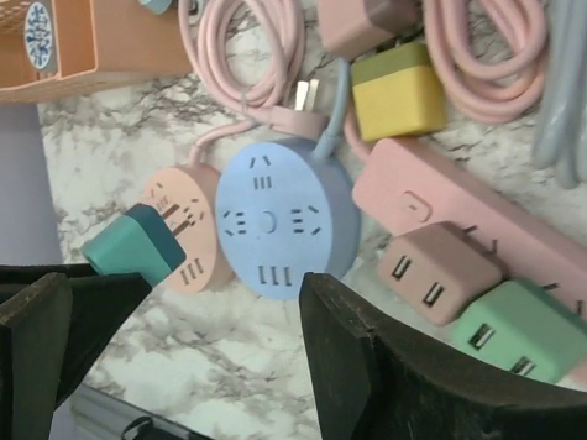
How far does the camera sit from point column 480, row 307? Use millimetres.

228

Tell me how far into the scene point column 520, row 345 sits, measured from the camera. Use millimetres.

218

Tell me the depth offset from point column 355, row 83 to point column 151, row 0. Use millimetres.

73

